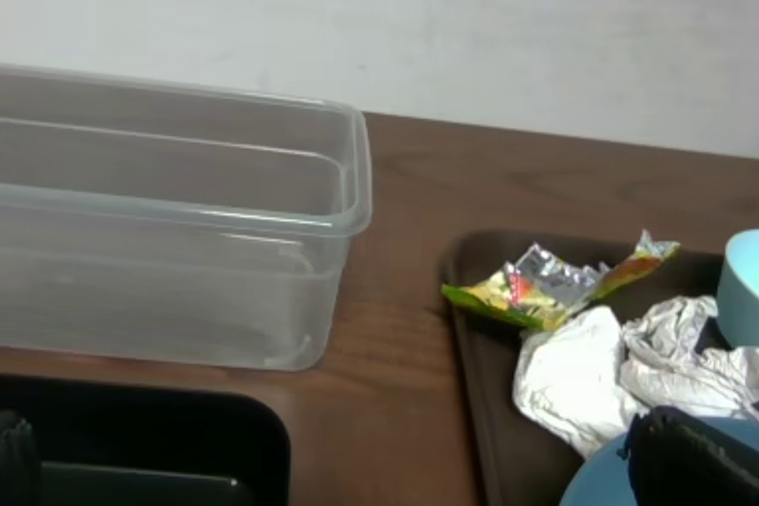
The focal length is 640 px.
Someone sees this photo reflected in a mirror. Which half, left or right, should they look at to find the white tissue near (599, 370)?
left
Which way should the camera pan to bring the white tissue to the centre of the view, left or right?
right
